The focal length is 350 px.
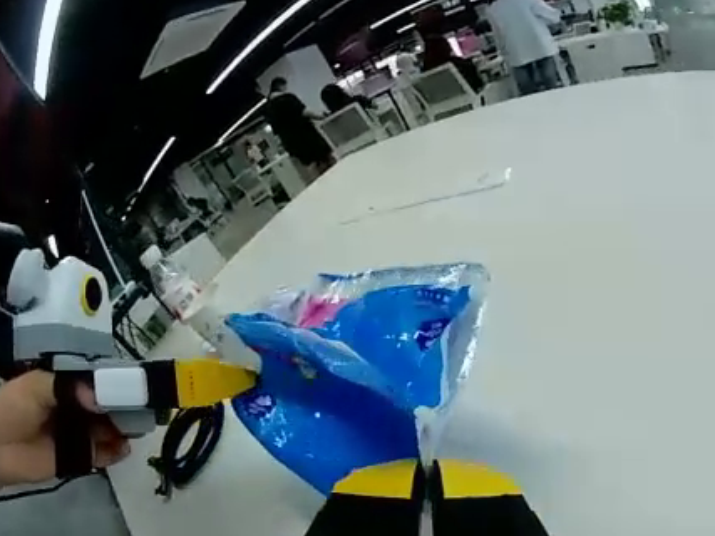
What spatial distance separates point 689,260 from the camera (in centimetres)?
16.8

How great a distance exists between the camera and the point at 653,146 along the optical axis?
0.306 m

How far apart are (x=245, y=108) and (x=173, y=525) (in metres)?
6.005

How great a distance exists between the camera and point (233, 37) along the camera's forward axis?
12.155 feet

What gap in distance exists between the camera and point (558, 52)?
82.34 inches

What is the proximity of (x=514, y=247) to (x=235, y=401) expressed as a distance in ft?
0.856

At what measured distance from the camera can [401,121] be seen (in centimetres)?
362.7

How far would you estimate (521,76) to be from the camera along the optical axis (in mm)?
2196

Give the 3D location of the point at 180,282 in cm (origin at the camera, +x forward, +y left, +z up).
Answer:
(45.0, 25.0, -1.4)

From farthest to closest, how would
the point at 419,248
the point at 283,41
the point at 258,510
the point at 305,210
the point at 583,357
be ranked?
the point at 283,41
the point at 305,210
the point at 419,248
the point at 258,510
the point at 583,357

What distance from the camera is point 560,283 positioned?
23.1 cm

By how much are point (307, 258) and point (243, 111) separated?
564.6cm

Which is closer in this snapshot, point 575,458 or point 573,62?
point 575,458

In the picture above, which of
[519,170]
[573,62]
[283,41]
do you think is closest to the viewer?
[519,170]

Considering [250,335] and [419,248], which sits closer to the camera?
[250,335]

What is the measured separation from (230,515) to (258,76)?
19.960 feet

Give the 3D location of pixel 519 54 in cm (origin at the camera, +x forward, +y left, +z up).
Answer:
(200.4, -106.4, 158.2)

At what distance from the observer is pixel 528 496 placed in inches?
5.09

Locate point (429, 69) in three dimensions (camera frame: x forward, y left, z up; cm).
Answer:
(246.2, -49.7, 160.0)

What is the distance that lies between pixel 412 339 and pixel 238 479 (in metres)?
0.226

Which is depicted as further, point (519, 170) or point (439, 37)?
point (439, 37)

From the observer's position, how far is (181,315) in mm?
450

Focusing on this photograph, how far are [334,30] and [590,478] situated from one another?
6094 mm
